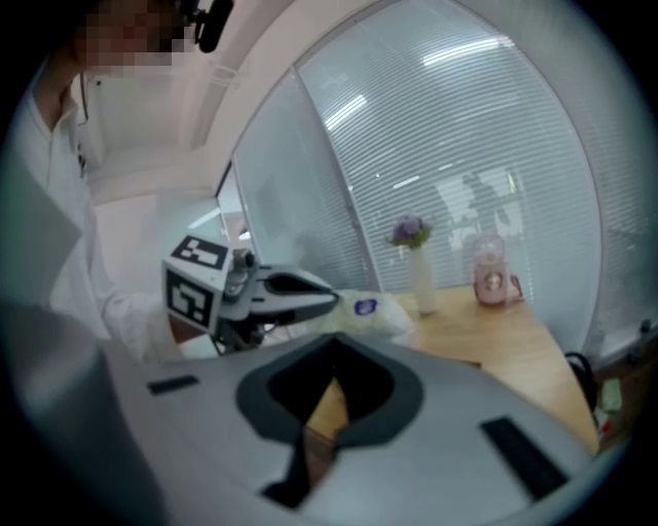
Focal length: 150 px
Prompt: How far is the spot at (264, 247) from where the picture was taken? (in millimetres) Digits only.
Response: 1268

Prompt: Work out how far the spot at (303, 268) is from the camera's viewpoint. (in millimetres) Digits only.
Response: 1031

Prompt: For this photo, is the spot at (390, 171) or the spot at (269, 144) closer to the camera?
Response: spot at (390, 171)

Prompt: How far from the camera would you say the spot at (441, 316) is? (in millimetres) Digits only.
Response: 386

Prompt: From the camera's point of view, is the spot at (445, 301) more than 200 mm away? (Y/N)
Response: Y.

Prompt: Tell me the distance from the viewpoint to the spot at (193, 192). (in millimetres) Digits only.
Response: 1651

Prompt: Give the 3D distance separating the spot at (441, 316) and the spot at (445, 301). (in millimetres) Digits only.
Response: 109

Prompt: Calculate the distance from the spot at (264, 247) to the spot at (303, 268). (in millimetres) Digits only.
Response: 487

